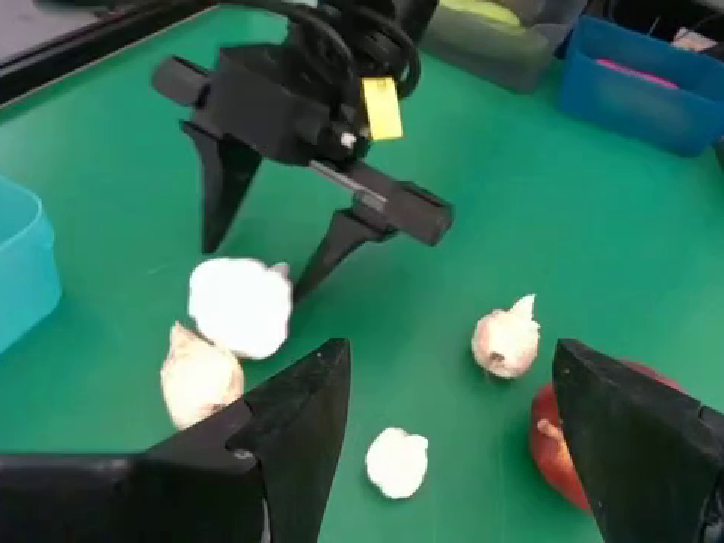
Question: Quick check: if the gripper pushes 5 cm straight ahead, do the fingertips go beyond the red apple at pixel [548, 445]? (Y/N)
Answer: N

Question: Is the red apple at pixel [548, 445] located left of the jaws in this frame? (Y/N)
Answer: N

